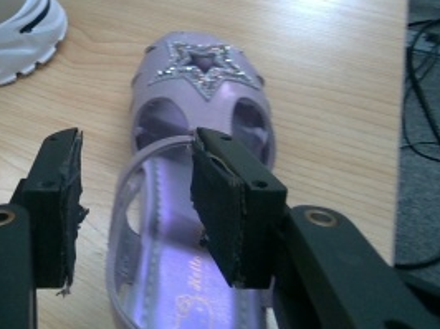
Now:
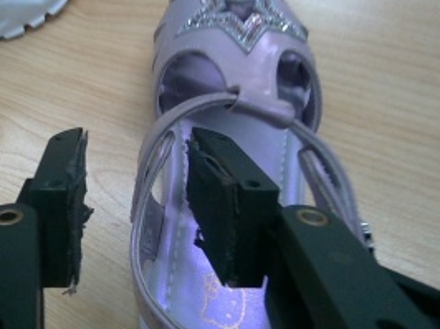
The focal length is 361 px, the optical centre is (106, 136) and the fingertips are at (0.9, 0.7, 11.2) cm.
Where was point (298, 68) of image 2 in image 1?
[256, 112]
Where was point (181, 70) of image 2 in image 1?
[155, 113]
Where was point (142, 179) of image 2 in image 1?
[118, 206]
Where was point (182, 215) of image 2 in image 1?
[157, 243]
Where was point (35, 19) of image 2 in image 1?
[26, 67]
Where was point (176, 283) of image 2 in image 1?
[151, 305]
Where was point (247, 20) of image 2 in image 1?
[208, 72]
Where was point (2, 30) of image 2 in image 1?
out of view
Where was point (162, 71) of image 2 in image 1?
[138, 115]
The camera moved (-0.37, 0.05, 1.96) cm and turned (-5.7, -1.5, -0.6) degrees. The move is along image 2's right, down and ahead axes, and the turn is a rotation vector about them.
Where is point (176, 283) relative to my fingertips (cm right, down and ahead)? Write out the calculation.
Match in image 1: (151, 305)
Lens distortion: small
Without the rotation = (151, 305) rotated by (5.7, 1.5, 0.6) degrees = (157, 264)
Disparity in x = 157 − 176 = -19 px
Pixels from centre = 157 − 106 = 51 px
Depth = (focal length × move right − pixels from centre × move ahead) / disparity = (361 × (-0.37) − 51 × 1.96) / (-19) = (-133.57 − 99.96) / (-19) = -233.53 / (-19) = 12.3 cm
Right of the camera = (x − centre x) × depth / focal length = (176 − 106) × 12.3 / 361 = 2.4 cm
Down from the camera = (y − centre y) × depth / focal length = (283 − 136) × 12.3 / 361 = 5.0 cm
Offset = (right, down, depth) − fingertips = (2.4, 5.0, 12.3) − (0.9, 0.7, 11.2) = (1.5, 4.3, 1.1) cm
Would closing now pinch that exact spot? no
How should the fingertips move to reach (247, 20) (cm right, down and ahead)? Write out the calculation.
Match in image 1: (208, 72)
Lens distortion: small
Without the rotation = (208, 72) rotated by (5.7, 1.5, 0.6) degrees = (222, 35)
Disparity in x = 222 − 247 = -25 px
Pixels from centre = 222 − 106 = 116 px
Depth = (focal length × move right − pixels from centre × move ahead) / disparity = (361 × (-0.37) − 116 × 1.96) / (-25) = (-133.57 − 227.36) / (-25) = -360.93 / (-25) = 14.4 cm
Right of the camera = (x − centre x) × depth / focal length = (247 − 106) × 14.4 / 361 = 5.6 cm
Down from the camera = (y − centre y) × depth / focal length = (20 − 136) × 14.4 / 361 = -4.6 cm
Offset = (right, down, depth) − fingertips = (5.6, -4.6, 14.4) − (0.9, 0.7, 11.2) = (4.7, -5.3, 3.2) cm
Would closing now pinch that exact spot? no
